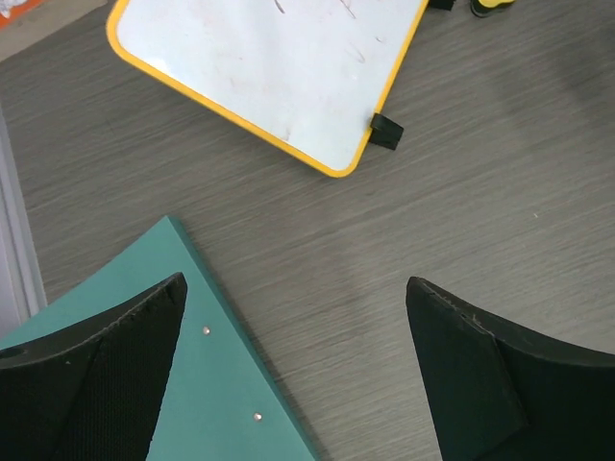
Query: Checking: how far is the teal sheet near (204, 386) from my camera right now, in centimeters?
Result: Approximately 33.2 centimeters.
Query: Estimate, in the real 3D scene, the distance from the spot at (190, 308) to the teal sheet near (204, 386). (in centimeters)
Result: I'd say 6.9 centimeters.
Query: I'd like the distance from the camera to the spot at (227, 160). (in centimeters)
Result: Its depth is about 37.5 centimeters.
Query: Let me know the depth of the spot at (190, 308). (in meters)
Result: 0.341 meters.
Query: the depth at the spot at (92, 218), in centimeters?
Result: The depth is 38.4 centimeters.
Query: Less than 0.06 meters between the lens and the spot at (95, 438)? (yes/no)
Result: No.
